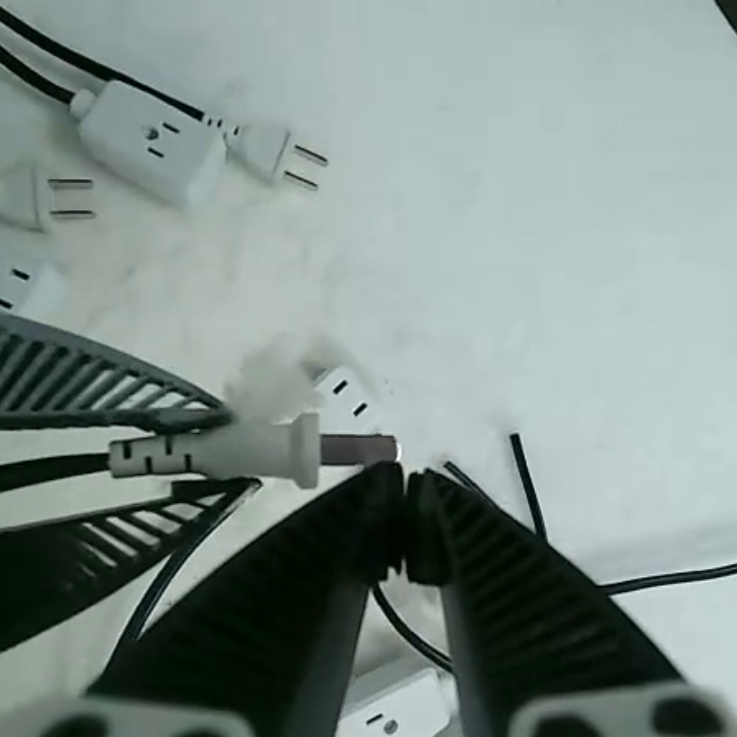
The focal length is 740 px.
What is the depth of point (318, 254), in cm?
32.2
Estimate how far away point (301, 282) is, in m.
0.318
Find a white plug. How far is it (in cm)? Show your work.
Location: (150, 143)
Edges: (126, 178), (164, 104)
Span in the image = sqrt((164 - 126)**2 + (178 - 104)**2) = 83 px
Actual span ~ 3.3 cm
Depth = focal length * actual span / span in the image = 740 * 3.3 / 83 = 29.4 cm
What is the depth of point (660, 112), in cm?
38.3
